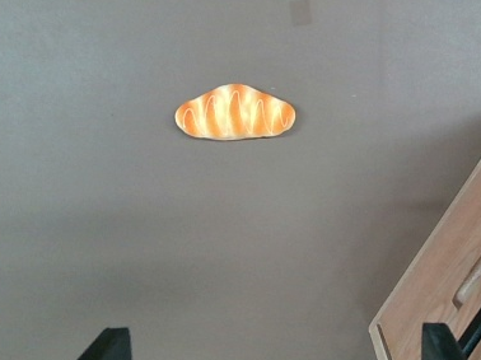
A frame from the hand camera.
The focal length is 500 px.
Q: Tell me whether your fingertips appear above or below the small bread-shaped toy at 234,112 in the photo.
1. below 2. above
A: 1
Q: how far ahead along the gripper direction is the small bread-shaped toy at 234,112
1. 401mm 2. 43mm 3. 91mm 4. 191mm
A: 1
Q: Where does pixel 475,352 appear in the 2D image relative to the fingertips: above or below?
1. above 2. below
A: 2
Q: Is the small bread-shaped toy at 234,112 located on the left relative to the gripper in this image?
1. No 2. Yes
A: 2
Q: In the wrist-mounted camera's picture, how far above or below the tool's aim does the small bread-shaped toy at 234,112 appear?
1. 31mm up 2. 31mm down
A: 1
